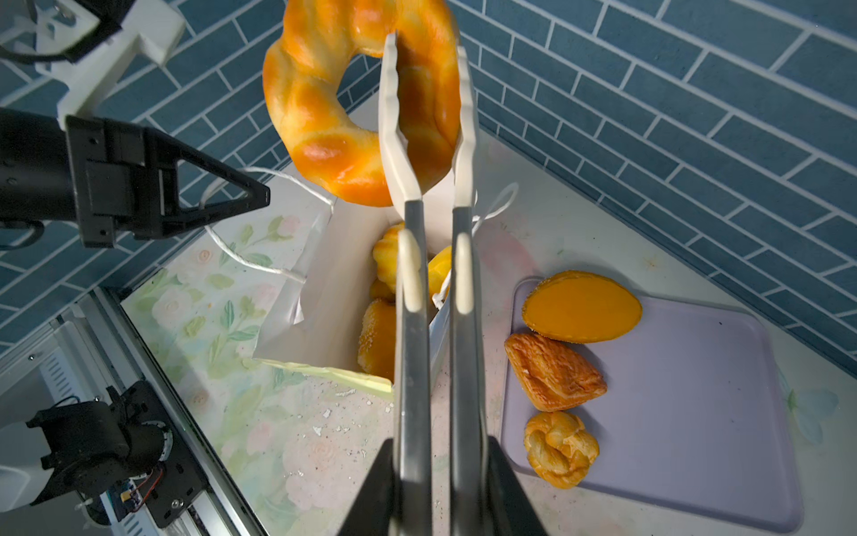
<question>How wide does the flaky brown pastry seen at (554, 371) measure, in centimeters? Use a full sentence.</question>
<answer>The true width of the flaky brown pastry seen at (554, 371) is 8.9 cm.</answer>
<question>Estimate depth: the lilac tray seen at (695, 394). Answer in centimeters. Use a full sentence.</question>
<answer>The z-distance from the camera to the lilac tray seen at (695, 394) is 44.1 cm.</answer>
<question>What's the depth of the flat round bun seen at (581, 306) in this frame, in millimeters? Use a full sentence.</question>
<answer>The distance from the camera to the flat round bun seen at (581, 306) is 435 mm.</answer>
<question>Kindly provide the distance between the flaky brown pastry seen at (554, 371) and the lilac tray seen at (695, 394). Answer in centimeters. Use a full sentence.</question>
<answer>A string stretched from the flaky brown pastry seen at (554, 371) to the lilac tray seen at (695, 394) would measure 22.5 cm.</answer>
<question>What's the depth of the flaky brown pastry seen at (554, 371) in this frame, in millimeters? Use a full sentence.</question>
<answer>From the lens, the flaky brown pastry seen at (554, 371) is about 410 mm away.</answer>
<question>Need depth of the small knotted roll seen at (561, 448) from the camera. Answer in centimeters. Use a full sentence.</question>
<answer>Looking through the camera, the small knotted roll seen at (561, 448) is about 39.1 cm away.</answer>
